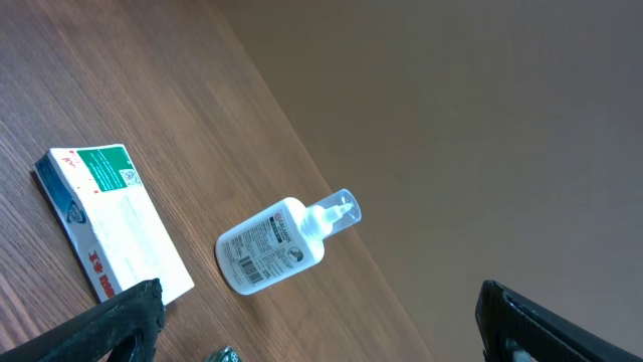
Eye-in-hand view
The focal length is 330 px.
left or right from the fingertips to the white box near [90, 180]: Left.
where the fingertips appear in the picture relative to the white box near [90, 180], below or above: Below.
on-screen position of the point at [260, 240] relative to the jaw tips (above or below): Above.
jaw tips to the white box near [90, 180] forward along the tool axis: 4.6 inches.
